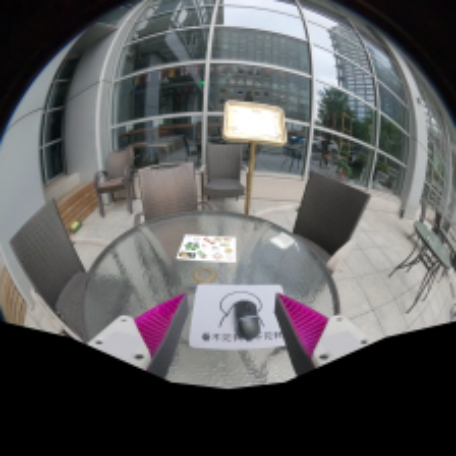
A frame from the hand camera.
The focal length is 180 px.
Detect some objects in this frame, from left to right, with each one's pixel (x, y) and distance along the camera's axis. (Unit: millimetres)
- brown wicker chair: [117, 176], 2504 mm
- brown wicker chair: [165, 188], 1418 mm
- sticker sheet: [194, 247], 686 mm
- white mouse pad: [210, 328], 403 mm
- brown wicker chair: [224, 161], 2466 mm
- black computer mouse: [247, 324], 381 mm
- gold sign stand: [251, 123], 1046 mm
- brown wicker chair: [330, 210], 1129 mm

